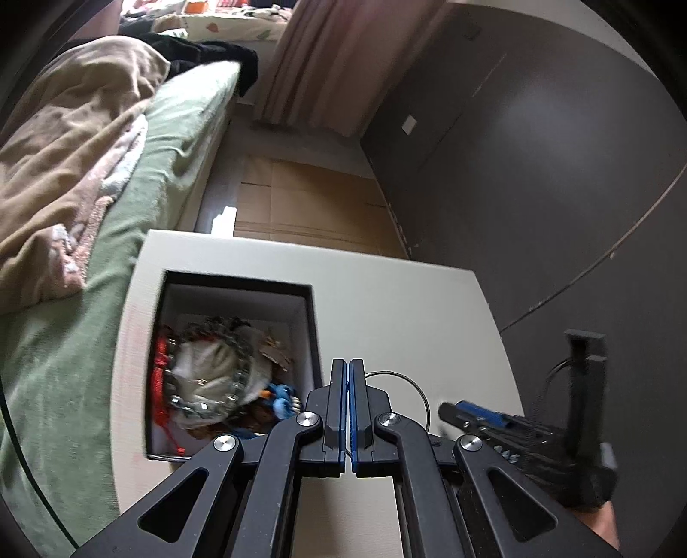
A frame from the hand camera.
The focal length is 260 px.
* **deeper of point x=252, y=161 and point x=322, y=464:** point x=252, y=161
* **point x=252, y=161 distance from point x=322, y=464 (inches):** 48.4
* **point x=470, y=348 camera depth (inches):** 11.6
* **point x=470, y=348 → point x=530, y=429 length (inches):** 5.3
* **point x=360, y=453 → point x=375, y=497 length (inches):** 6.0
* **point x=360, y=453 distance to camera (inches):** 2.8
